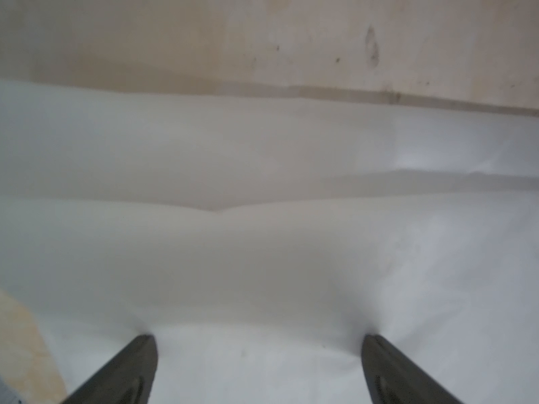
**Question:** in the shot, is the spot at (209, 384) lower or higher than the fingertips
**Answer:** The spot at (209, 384) is lower in the shot.

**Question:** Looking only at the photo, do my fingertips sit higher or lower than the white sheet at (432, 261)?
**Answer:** The fingertips are lower in the photo.

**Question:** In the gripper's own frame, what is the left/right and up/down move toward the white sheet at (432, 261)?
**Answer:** The gripper should go 6.9 centimeters right and 3.3 centimeters up.

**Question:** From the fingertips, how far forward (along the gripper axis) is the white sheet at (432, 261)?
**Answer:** 0.7 centimeters along the approach axis.

